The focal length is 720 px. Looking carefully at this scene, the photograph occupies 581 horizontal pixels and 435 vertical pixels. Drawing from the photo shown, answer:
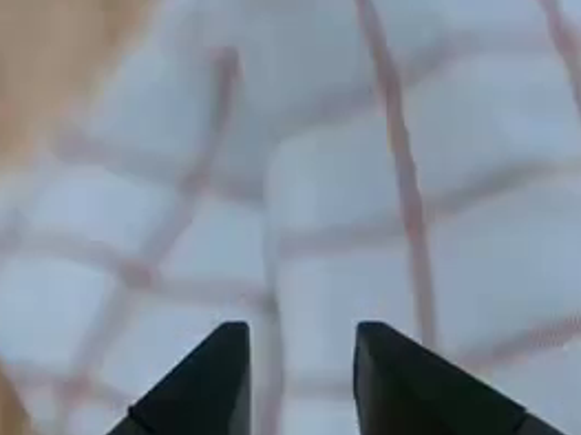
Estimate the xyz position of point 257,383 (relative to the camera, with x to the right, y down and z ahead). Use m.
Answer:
(-0.011, 0.054, 0.234)

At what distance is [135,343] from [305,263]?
0.068 m

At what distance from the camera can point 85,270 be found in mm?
277

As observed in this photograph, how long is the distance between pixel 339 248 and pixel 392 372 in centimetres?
16.6

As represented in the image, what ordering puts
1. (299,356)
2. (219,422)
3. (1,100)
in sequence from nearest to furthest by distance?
(219,422) → (299,356) → (1,100)

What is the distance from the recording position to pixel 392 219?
25.0 cm

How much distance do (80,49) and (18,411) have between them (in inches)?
9.14

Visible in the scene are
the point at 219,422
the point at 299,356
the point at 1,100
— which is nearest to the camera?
the point at 219,422

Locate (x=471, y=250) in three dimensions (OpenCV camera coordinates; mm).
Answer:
(57, 11, 230)

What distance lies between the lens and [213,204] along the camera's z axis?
290 millimetres

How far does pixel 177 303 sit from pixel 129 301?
0.019 meters

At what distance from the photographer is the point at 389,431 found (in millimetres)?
87

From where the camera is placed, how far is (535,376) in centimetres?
19.7

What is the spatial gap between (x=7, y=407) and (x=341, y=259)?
136 millimetres

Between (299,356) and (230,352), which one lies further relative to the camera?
(299,356)

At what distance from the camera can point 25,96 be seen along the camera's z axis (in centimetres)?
39.7

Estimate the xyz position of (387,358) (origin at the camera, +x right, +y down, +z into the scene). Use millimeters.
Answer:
(12, 18, 90)

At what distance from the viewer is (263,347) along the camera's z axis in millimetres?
242

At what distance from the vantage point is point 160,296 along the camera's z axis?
10.51 inches

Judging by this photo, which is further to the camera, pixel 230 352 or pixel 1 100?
pixel 1 100

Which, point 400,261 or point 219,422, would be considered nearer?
point 219,422

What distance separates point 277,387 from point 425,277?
60 mm

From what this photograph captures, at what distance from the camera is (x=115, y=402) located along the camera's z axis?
0.245 metres
